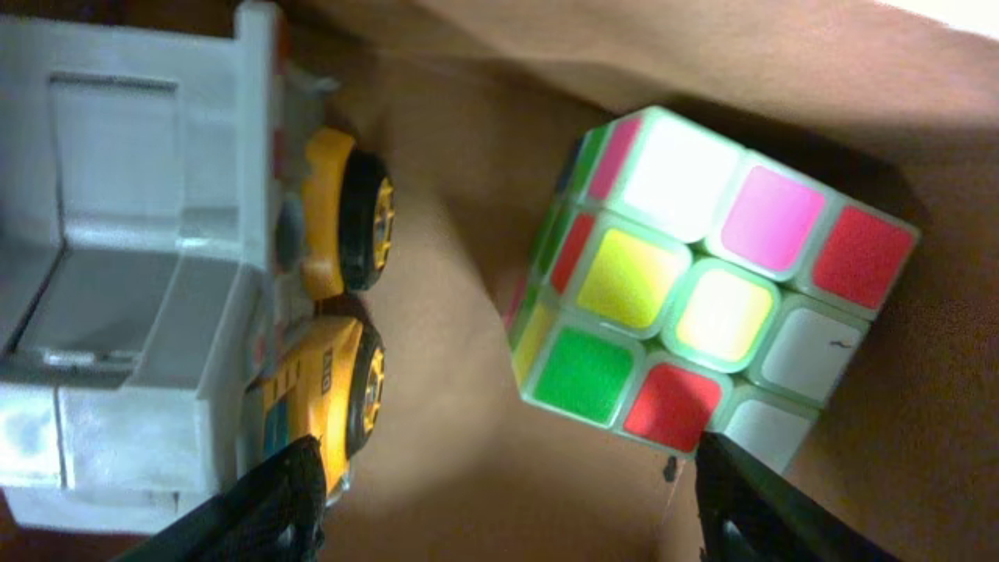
Q1. The colour cube @ 715,267 sideways from the fingers: how far?
A1. To line the gripper up with the colour cube @ 715,267, it needs to move 4.0 centimeters right.

Q2. Distance from the jaw tips to the colour cube @ 715,267 along the approach axis?
A2. Depth-wise, along the approach, the colour cube @ 715,267 lies in front of the fingers by 1.2 centimeters.

Q3. From the gripper's perspective, how far above or below its aim is the colour cube @ 715,267?
A3. In the eye-in-hand camera, the up/down gap between the gripper's aim and the colour cube @ 715,267 is 3.5 centimeters up.

